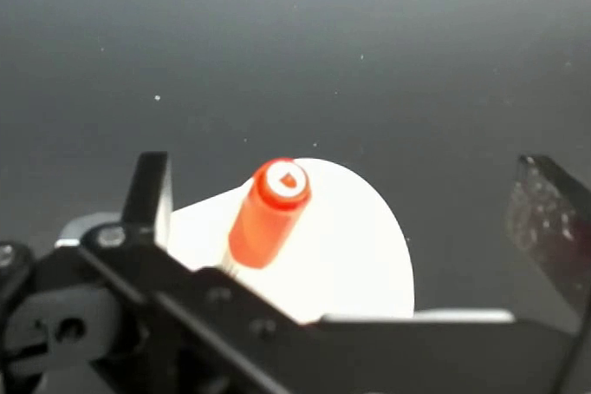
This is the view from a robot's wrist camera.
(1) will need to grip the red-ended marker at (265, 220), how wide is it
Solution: 1.7cm
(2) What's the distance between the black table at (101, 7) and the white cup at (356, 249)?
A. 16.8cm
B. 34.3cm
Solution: A
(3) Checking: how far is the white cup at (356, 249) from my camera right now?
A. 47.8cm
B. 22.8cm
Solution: B
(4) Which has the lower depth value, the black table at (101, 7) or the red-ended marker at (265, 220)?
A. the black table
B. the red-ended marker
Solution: B
